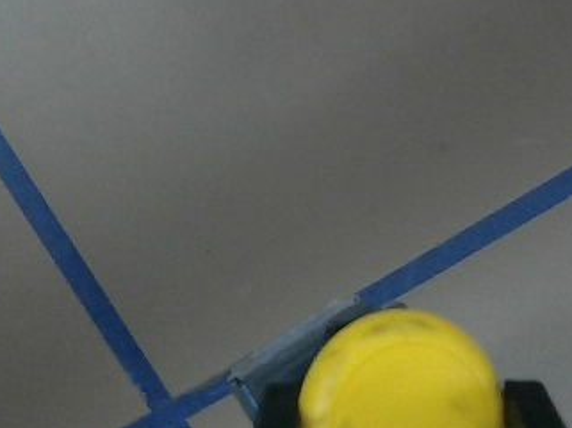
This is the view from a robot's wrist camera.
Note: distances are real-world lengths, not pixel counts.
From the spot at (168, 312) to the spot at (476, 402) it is 200 millimeters.
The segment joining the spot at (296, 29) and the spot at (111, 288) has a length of 125 millimeters.
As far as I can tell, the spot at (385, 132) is 314 millimeters from the camera.
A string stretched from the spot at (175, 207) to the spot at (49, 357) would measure 79 millimeters.
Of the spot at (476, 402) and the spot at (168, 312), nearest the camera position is the spot at (476, 402).
